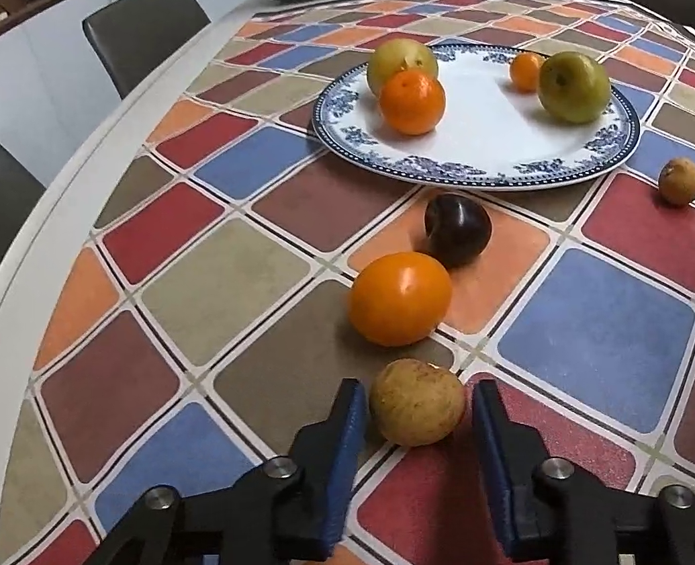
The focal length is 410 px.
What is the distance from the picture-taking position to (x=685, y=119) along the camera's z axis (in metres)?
0.224

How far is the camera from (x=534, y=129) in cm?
22.5

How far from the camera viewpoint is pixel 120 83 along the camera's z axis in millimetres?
628

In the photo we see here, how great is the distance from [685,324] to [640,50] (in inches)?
16.14

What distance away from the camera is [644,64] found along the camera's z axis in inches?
11.82

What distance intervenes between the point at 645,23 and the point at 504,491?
2.301 feet

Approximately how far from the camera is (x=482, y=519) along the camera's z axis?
10.3 cm

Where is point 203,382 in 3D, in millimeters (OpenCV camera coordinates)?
(-58, 39, 153)

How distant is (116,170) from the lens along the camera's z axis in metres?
0.298

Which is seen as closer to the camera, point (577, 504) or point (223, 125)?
point (577, 504)

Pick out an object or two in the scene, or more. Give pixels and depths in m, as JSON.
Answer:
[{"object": "small brown fruit", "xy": [418, 402], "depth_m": 0.110}, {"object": "blue-rimmed white plate", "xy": [490, 153], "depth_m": 0.210}, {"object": "dark plum", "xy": [458, 228], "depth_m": 0.154}]

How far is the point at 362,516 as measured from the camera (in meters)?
0.111

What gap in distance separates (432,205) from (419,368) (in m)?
0.074

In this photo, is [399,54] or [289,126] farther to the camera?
[289,126]

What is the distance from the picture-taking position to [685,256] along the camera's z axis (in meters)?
0.146

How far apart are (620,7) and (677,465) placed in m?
0.791

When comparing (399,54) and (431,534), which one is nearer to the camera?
(431,534)

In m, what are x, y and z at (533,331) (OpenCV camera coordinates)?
(0.068, 0.018, 0.140)
